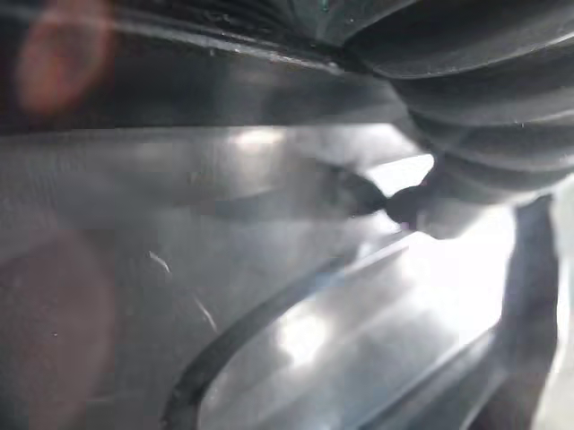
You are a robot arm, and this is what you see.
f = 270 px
Is the large dark housing near (223, 270) less than 6 centimeters away from where the picture was taken? (yes/no) -> no
Let me know whether the spot at (265, 249) is farther from the camera than 27 centimeters. (yes/no) -> no
Report the depth value at the spot at (84, 289). (Unit: cm) -> about 8 centimeters
When you look at this picture and think about how far things are from the camera, which would you say is nearer, the spot at (247, 76) or the spot at (254, 191)? -> the spot at (247, 76)
Find out if the spot at (197, 111) is farther than 12 centimeters from the camera
(yes/no) -> no
Can you measure the large dark housing near (223, 270) to the spot at (82, 239) (cm)? -> about 4 centimeters
Compute the depth of the spot at (117, 294) in camera coordinates. (Unit: cm) -> about 9 centimeters
Between the spot at (84, 289) and the spot at (117, 294), what's the distance (cm)? -> about 1 centimeter
